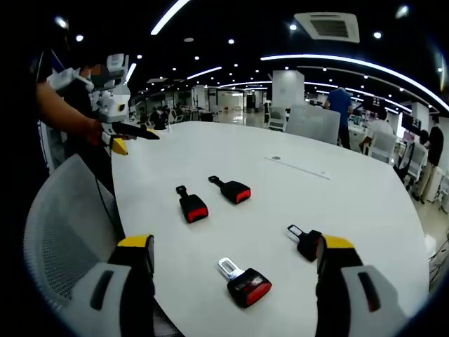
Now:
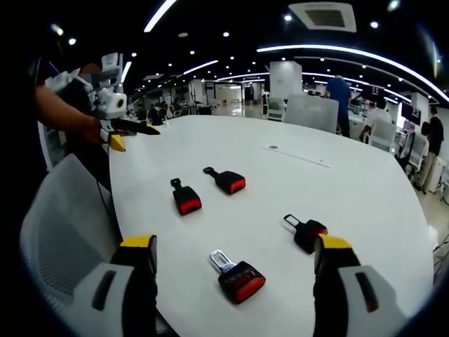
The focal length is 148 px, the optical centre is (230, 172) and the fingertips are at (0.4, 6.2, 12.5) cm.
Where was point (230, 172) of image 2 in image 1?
[235, 182]
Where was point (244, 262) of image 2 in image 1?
[252, 269]
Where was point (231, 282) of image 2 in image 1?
[240, 288]
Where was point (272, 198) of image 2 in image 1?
[276, 208]
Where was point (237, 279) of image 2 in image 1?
[246, 285]
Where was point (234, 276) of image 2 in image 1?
[243, 283]
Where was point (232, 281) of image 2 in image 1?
[241, 287]
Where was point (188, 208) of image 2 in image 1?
[195, 216]
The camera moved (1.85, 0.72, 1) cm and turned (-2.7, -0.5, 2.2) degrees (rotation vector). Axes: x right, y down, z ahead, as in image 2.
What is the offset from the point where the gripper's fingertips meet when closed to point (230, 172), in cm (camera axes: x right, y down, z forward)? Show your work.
Match in image 1: (235, 182)
Lens distortion: small
Corrected for the turn = (235, 182) rotated by (2.7, 0.5, -2.2) degrees = (237, 175)
Parallax in x = 237 - 230 = 7 px, too small to triangulate
Depth ~ 37.7 cm
Right of the camera = (x - centre x) * depth / focal length = (230 - 230) * 37.7 / 148 = 0.0 cm
Down from the camera = (y - centre y) * depth / focal length = (172 - 172) * 37.7 / 148 = 0.0 cm
Offset = (right, down, depth) - fingertips = (0.0, 0.0, 37.7) - (0.4, 6.2, 12.5) = (-0.4, -6.2, 25.2) cm
If I closed now, would that point be between the fingertips? no
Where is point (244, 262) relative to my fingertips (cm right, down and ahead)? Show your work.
Match in image 1: (252, 269)
Lens distortion: too large to triangulate
Depth ~ 16.9 cm
Right of the camera ~ 1.9 cm
Down from the camera ~ 12.0 cm
Offset = (right, down, depth) - fingertips = (1.9, 12.0, 16.9) - (0.4, 6.2, 12.5) = (1.5, 5.8, 4.4) cm
If I closed now, would that point be between the fingertips? no
